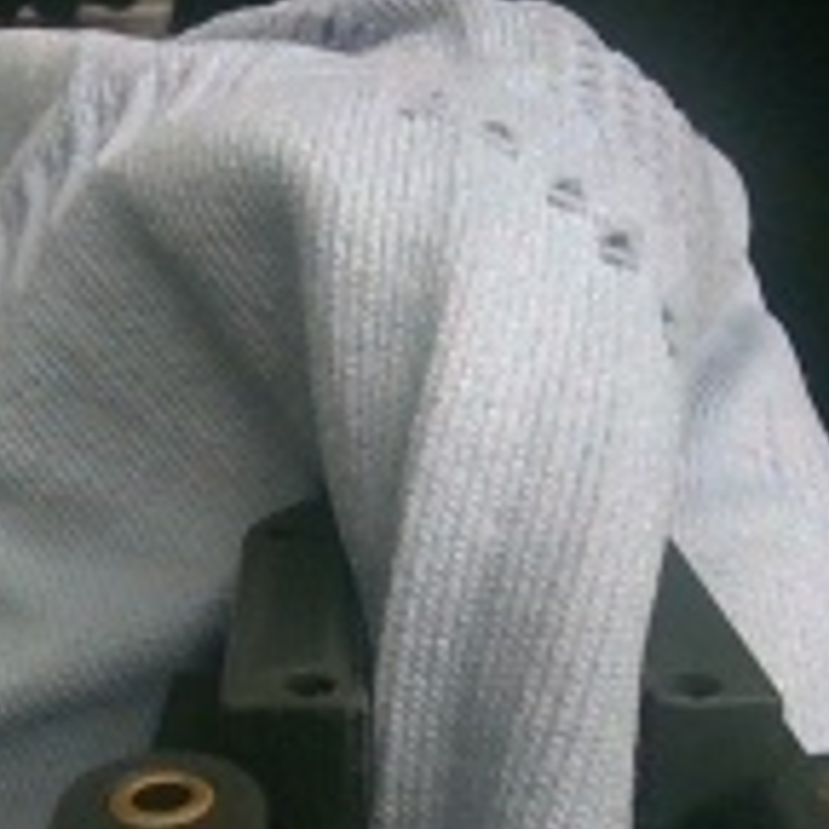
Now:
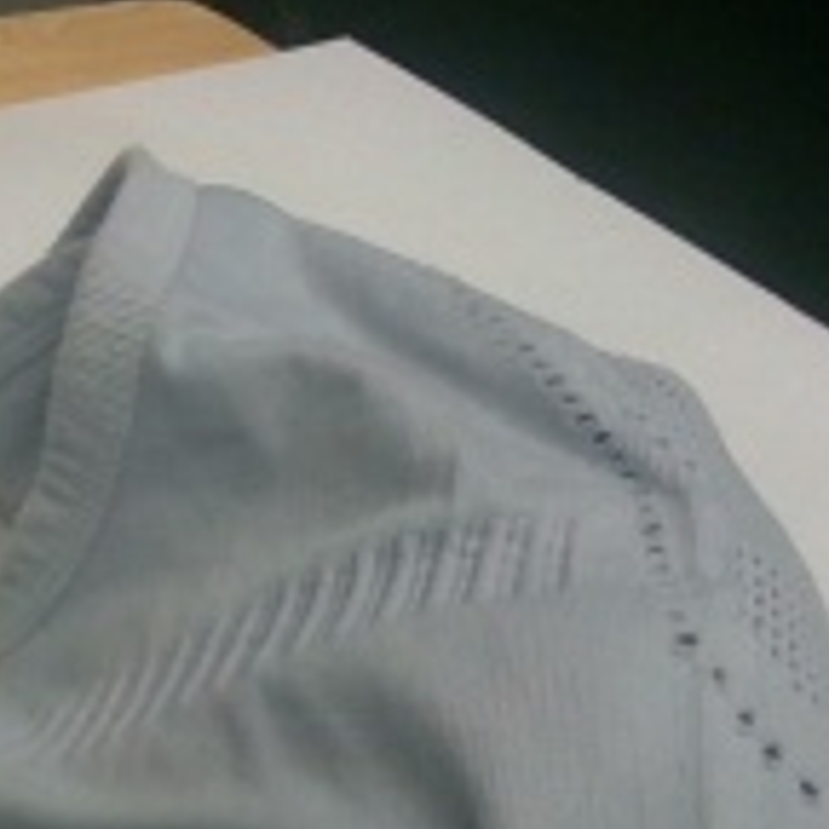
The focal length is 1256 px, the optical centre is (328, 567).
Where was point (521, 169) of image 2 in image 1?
hidden
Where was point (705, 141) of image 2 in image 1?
hidden
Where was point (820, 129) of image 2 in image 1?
out of view
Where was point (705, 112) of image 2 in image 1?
hidden
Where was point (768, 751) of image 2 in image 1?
out of view
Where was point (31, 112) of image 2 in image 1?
hidden
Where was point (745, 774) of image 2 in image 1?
out of view
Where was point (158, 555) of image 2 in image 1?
hidden
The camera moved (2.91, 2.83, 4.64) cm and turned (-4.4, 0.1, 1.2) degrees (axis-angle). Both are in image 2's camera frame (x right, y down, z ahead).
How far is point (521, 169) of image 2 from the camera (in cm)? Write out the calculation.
In image 1: hidden, so can't triangulate
Depth ≈ 47.3 cm
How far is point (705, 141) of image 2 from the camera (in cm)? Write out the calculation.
In image 1: hidden, so can't triangulate
Depth ≈ 82.6 cm
